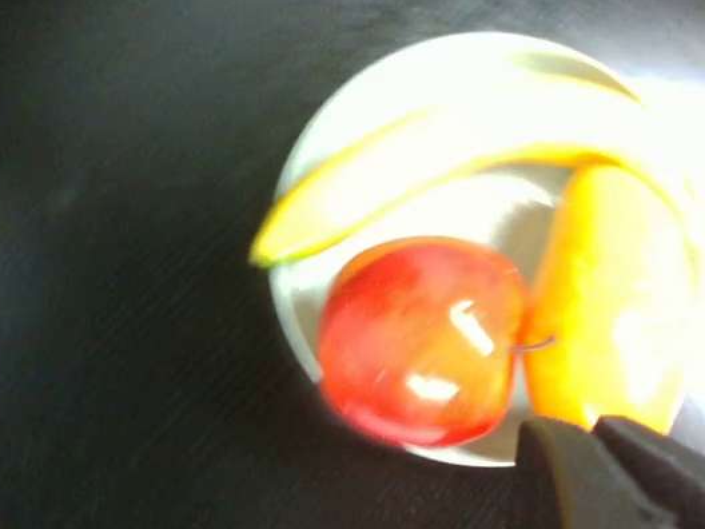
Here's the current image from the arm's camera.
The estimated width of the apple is 7.0 cm.
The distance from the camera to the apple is 27.5 cm.
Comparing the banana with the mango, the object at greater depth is the banana.
